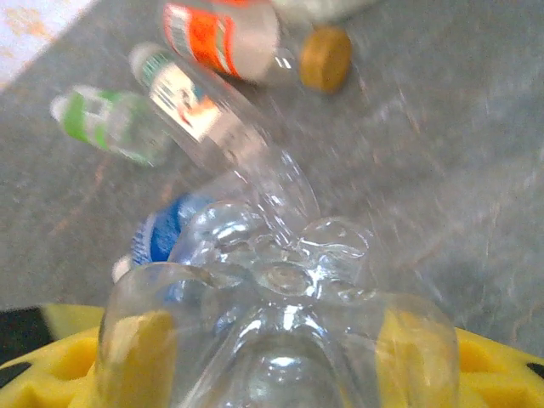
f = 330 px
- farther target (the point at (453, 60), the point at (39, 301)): point at (39, 301)
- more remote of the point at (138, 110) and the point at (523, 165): point at (138, 110)
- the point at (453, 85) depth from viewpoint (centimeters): 20.7
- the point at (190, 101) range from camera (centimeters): 23.1
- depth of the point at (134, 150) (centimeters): 28.2
